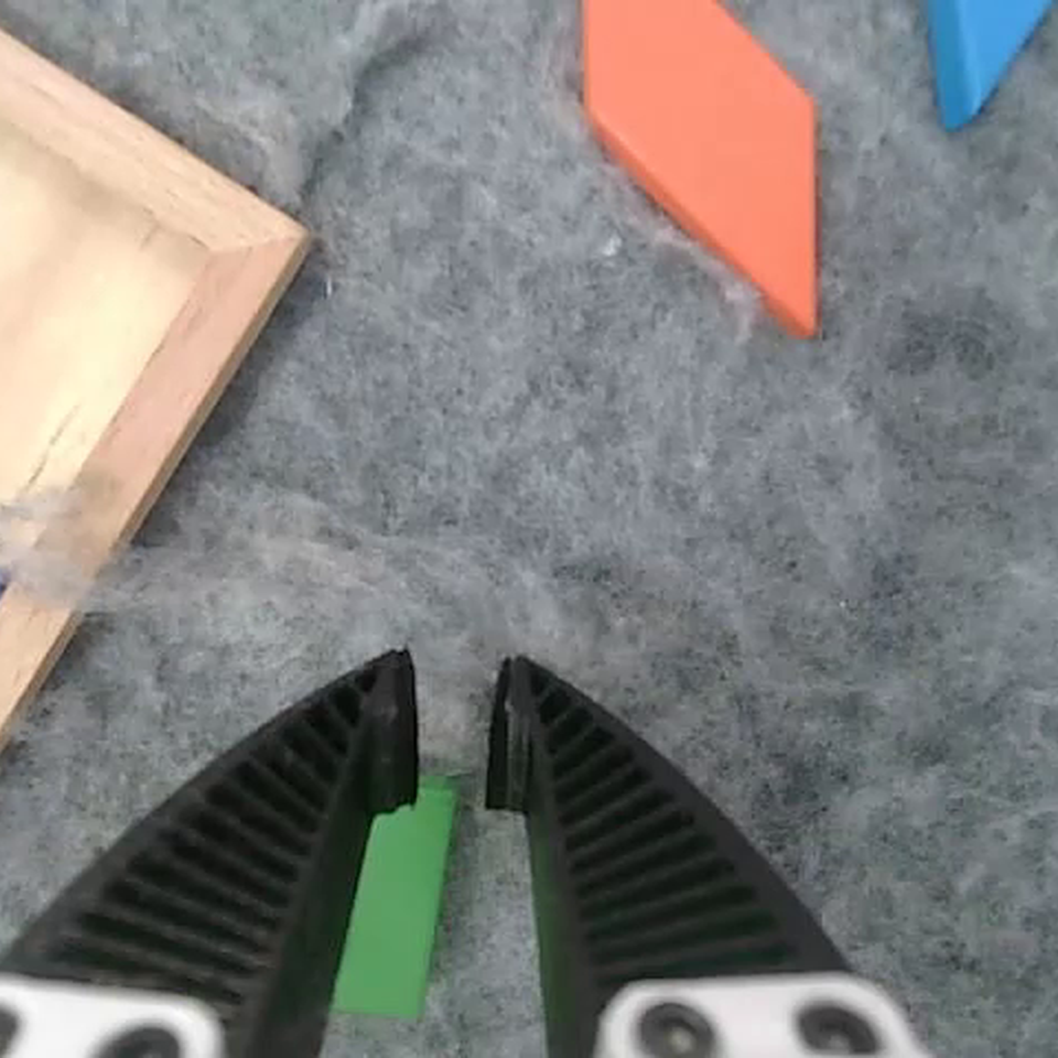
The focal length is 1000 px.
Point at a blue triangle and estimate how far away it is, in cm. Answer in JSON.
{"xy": [977, 45], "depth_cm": 15.8}
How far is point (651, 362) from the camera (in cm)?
16.1
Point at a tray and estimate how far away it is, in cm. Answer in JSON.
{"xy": [98, 289], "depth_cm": 14.8}
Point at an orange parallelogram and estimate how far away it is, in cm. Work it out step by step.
Pixel: (702, 144)
Endpoints: (659, 204), (791, 78)
Size in the image = √((791 - 659)² + (204 - 78)²) = 182 px
Physical size ≈ 2.8 cm
Distance from the camera = focal length × physical size / size in the image = 1000 × 2.8 / 182 = 15.4 cm
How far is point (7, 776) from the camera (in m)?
0.153
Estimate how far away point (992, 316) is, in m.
0.167
